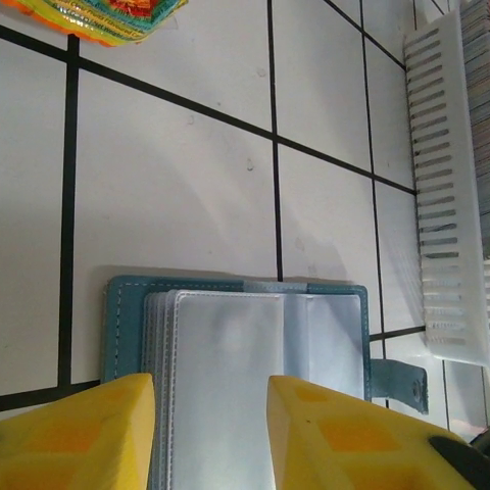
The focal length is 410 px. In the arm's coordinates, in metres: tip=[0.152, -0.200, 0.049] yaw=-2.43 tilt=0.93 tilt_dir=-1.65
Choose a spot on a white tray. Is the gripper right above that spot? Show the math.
White tray: at (444, 204)
Where the gripper would land: (126, 375)
Error right in the image ≈ 0.239 m
Error up in the image ≈ 0.089 m
Image right, in the arm's axes = (cos(yaw), sin(yaw)) = (cos(-2.43), sin(-2.43)) = (-0.757, -0.653)
Image up, in the arm's axes = (-sin(yaw), cos(yaw)) = (0.653, -0.757)
Move = error right × image right + error up × image up = 0.239 × (-0.757, -0.653) + 0.089 × (0.653, -0.757) = (-0.123, -0.223) m
Goal = tip + move = (0.152, -0.200) + (-0.123, -0.223) = (0.029, -0.423) m
Length of the move = √((-0.123)² + (-0.223)²) = 0.255 m
Lined up (within 0.02 m)? 0.255 ≥ 0.02, so no
